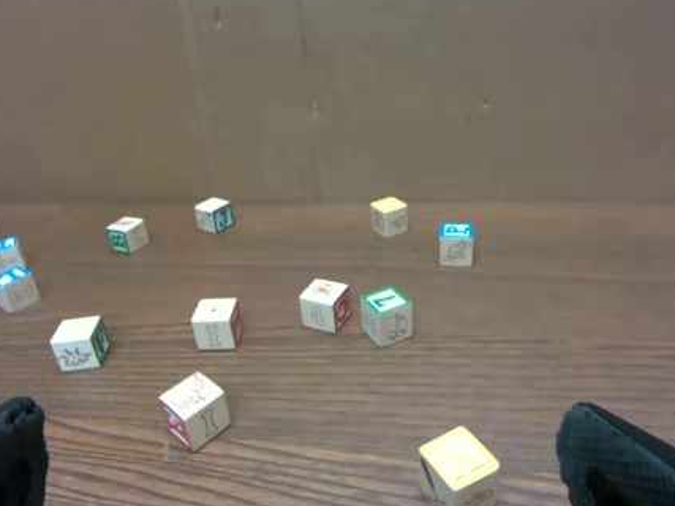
viewer distance to point <669, 260> ... 472 millimeters
point <119, 288> / point <493, 399> distance ... 367 millimeters
point <45, 451> depth value ... 92 millimeters
point <493, 399> depth estimate ... 343 millimeters
lens-to-point <356, 359> distance ... 388 millimeters
depth reading for point <119, 288> ... 508 millimeters
point <642, 62> distance to camera ... 519 millimeters
point <468, 207> depth value ... 608 millimeters
